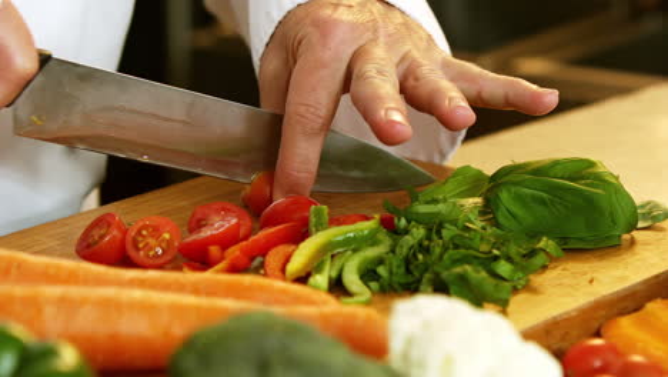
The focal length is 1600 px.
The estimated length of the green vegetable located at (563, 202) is 9 centimetres.
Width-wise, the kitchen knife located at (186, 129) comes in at 5 centimetres.
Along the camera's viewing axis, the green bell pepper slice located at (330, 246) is 89 centimetres out.
